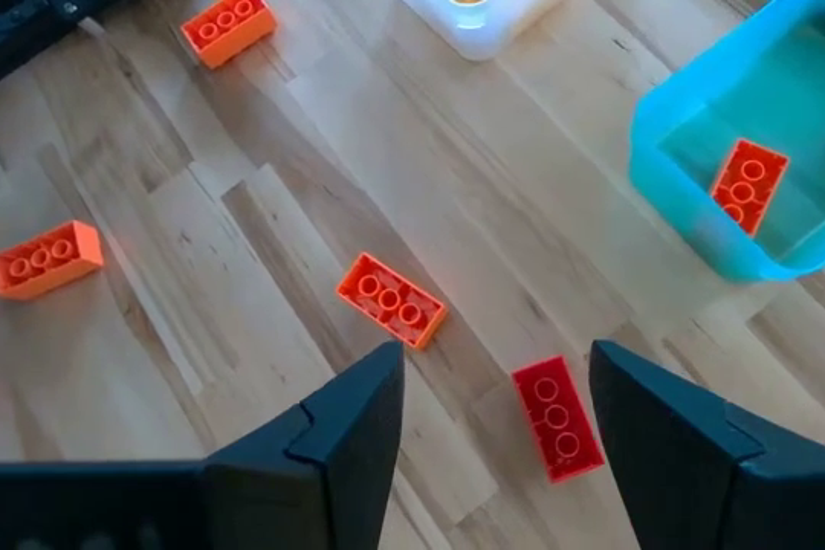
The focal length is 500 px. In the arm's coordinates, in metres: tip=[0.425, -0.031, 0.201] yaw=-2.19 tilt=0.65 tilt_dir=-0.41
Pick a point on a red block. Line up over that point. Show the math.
Red block: pixel (543, 381)
Going straight down, the gripper lands at: (526, 395)
Gap right in the picture ≈ 0.011 m
Gap up in the picture ≈ 0.008 m
Picture right, in the arm's axes = (cos(yaw), sin(yaw)) = (cos(-2.19), sin(-2.19)) = (-0.580, -0.814)
Picture up, in the arm's axes = (-sin(yaw), cos(yaw)) = (0.814, -0.580)
Move = gap right · picture right + gap up · picture up = 0.011 · (-0.580, -0.814) + 0.008 · (0.814, -0.580) = (0.000, -0.014) m
Target = tip + move = (0.425, -0.031) + (0.000, -0.014) = (0.425, -0.045) m
Distance to move = √(0.000² + (-0.014)²) = 0.014 m
Already lined up (within 0.02 m)? 0.014 < 0.02, so yes
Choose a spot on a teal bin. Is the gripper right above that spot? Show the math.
Teal bin: pixel (824, 58)
Going straight down, the gripper lands at: (526, 395)
Gap right in the picture ≈ 0.211 m
Gap up in the picture ≈ 0.223 m
Picture right, in the arm's axes = (cos(yaw), sin(yaw)) = (cos(-2.19), sin(-2.19)) = (-0.580, -0.814)
Picture up, in the arm's axes = (-sin(yaw), cos(yaw)) = (0.814, -0.580)
Move = gap right · picture right + gap up · picture up = 0.211 · (-0.580, -0.814) + 0.223 · (0.814, -0.580) = (0.059, -0.301) m
Target = tip + move = (0.425, -0.031) + (0.059, -0.301) = (0.484, -0.332) m
Distance to move = √(0.059² + (-0.301)²) = 0.307 m
Lined up (within 0.02 m)? 0.307 ≥ 0.02, so no
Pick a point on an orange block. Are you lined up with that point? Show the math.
Orange block: pixel (51, 260)
Going straight down, the gripper lands at: (526, 395)
Gap right in the picture ≈ -0.329 m
Gap up in the picture ≈ 0.092 m
Picture right, in the arm's axes = (cos(yaw), sin(yaw)) = (cos(-2.19), sin(-2.19)) = (-0.580, -0.814)
Picture up, in the arm's axes = (-sin(yaw), cos(yaw)) = (0.814, -0.580)
Move = gap right · picture right + gap up · picture up = -0.329 · (-0.580, -0.814) + 0.092 · (0.814, -0.580) = (0.266, 0.214) m
Target = tip + move = (0.425, -0.031) + (0.266, 0.214) = (0.691, 0.183) m
Distance to move = √(0.266² + 0.214²) = 0.341 m
Lined up (within 0.02 m)? 0.341 ≥ 0.02, so no
